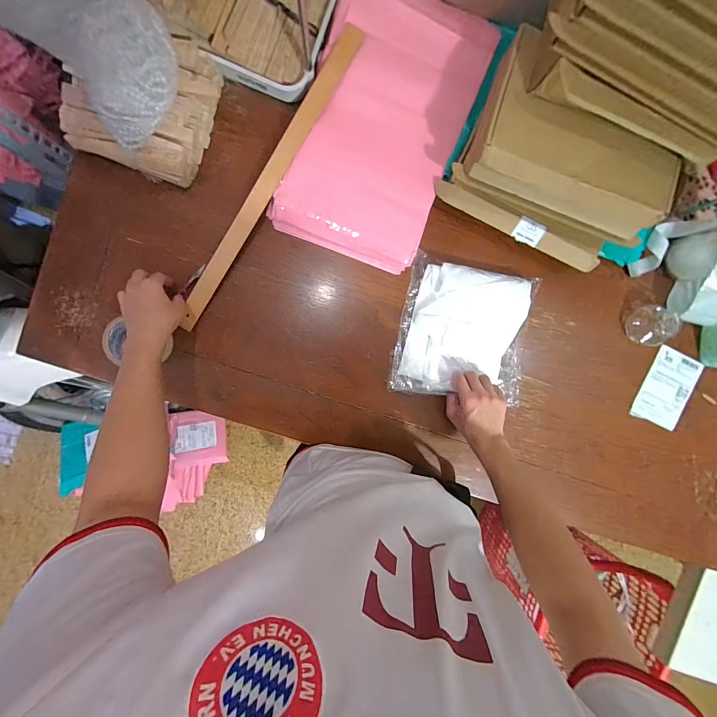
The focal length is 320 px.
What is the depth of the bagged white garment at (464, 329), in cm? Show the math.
Edge pixels: (464, 265), (440, 395)
Real size ≈ 25.1 cm
Apparent size = sqrt((464 - 440)^2 + (395 - 265)^2) = 132 px
Distance = focal length * real size / apparent size = 320 * 25.1 / 132 = 60.8 cm
